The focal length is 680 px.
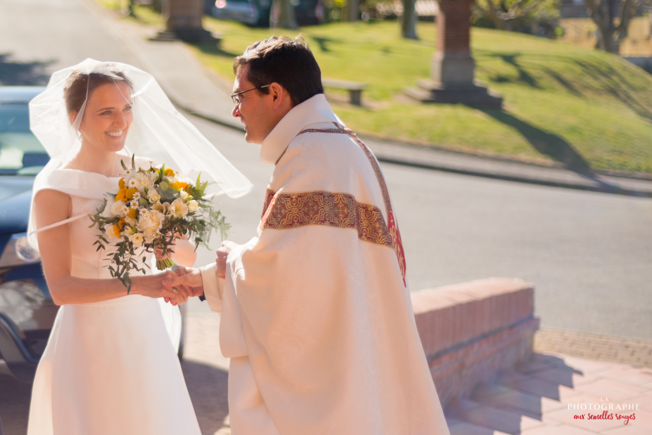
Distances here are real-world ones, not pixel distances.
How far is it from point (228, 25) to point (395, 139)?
18.7 metres

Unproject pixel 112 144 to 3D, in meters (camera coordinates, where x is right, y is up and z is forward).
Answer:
(-0.94, 0.32, 3.01)

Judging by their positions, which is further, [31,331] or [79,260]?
[31,331]

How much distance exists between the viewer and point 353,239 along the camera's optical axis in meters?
2.51

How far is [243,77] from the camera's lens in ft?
8.78

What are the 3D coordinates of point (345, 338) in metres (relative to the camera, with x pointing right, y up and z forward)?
(0.07, -0.44, 2.50)

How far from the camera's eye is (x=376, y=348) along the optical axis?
8.62 feet

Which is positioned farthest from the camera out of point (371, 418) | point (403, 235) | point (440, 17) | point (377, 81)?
point (377, 81)

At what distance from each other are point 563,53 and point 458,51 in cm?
985

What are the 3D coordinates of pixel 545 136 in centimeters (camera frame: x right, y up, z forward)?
(578, 214, 1794)

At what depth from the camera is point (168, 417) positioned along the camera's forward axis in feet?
9.99

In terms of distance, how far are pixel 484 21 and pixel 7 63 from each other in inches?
1084

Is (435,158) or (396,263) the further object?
(435,158)

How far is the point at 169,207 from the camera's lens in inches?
111

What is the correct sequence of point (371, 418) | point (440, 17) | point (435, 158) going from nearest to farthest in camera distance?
point (371, 418)
point (435, 158)
point (440, 17)

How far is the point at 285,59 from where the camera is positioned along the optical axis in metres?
2.58

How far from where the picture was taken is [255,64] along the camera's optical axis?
262cm

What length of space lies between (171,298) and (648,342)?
5022mm

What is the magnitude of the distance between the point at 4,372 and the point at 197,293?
253cm

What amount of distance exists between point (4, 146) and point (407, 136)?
1274 centimetres

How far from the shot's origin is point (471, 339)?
197 inches

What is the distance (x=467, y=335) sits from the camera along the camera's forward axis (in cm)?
496
